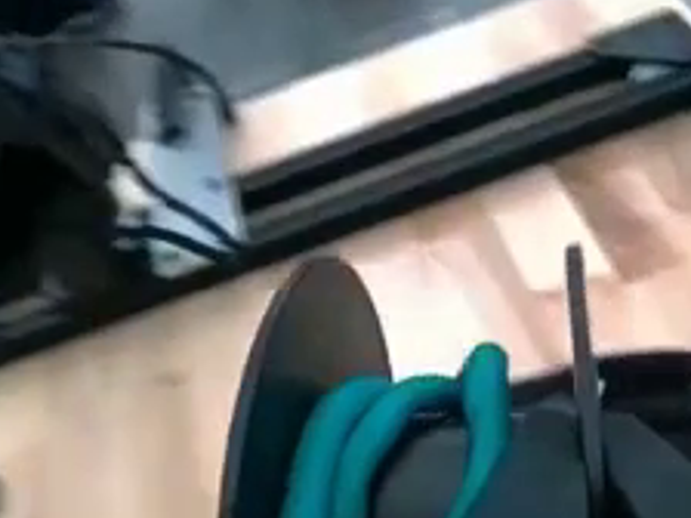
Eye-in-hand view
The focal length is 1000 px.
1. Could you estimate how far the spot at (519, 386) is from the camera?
449mm
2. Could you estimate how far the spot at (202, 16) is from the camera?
2706mm
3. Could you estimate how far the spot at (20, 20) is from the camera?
2424mm
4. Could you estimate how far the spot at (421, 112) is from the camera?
637mm
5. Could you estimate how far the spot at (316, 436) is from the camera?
111mm
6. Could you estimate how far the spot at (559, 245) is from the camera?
535mm
